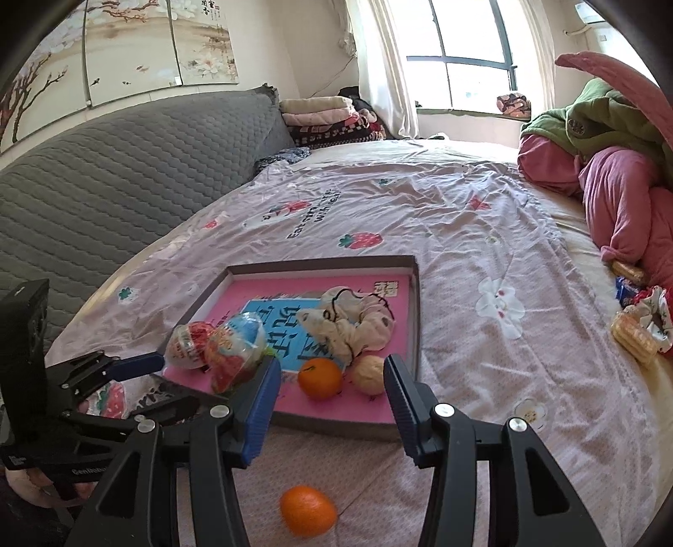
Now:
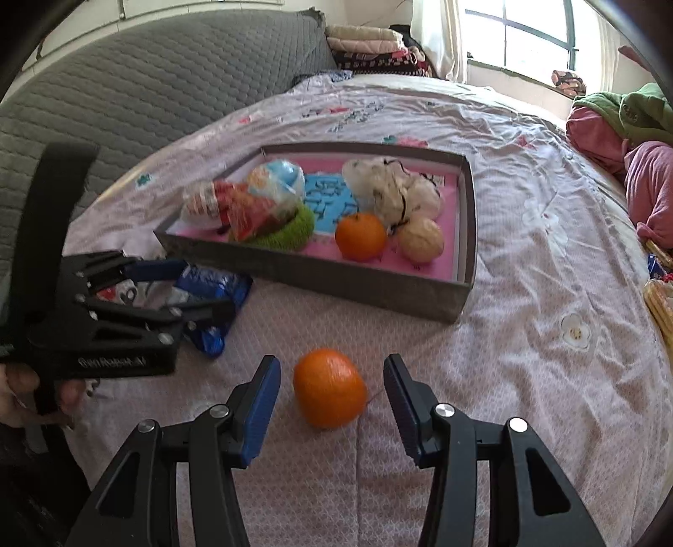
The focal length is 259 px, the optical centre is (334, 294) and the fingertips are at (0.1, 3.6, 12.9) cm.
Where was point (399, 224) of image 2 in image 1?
[351, 364]
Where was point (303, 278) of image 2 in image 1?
[277, 422]
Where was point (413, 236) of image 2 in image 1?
[362, 378]
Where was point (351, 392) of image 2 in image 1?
[323, 515]
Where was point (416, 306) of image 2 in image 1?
[373, 433]
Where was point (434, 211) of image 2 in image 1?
[381, 344]
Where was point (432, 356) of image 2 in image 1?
[388, 474]
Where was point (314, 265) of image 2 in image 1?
[284, 415]
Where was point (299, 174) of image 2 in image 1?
[259, 329]
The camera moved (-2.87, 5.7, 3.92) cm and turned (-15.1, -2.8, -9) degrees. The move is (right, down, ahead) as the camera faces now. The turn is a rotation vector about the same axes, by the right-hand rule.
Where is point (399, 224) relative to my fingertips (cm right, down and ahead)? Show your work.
Same point in image 1: (351, 364)
Lens distortion: too large to triangulate
Depth ≈ 18.4 cm
Right of the camera ≈ 4.9 cm
Down from the camera ≈ -5.3 cm
Offset = (right, down, depth) − fingertips = (4.9, -5.3, 18.4) − (0.1, 3.6, 12.9) = (4.8, -8.9, 5.5) cm
Is that point where the fingertips would close? no
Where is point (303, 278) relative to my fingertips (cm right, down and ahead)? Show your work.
Same point in image 1: (277, 422)
Lens distortion: too large to triangulate
Depth ≈ 18.2 cm
Right of the camera = (x − centre x) × depth / focal length = (303 − 334) × 18.2 / 259 = -2.2 cm
Down from the camera = (y − centre y) × depth / focal length = (278 − 294) × 18.2 / 259 = -1.1 cm
Offset = (right, down, depth) − fingertips = (-2.2, -1.1, 18.2) − (0.1, 3.6, 12.9) = (-2.3, -4.7, 5.3) cm
Is that point where the fingertips would close? no
